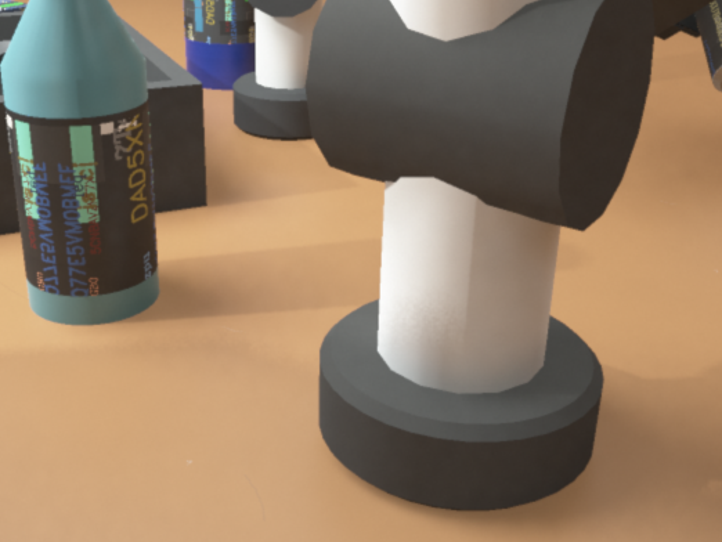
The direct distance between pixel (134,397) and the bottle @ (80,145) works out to 4.2 inches.
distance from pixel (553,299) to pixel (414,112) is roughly 8.3 inches
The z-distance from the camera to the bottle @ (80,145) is 15.4 inches.
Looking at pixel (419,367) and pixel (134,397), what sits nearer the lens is pixel (419,367).
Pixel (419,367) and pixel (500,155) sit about 3.4 inches from each other.
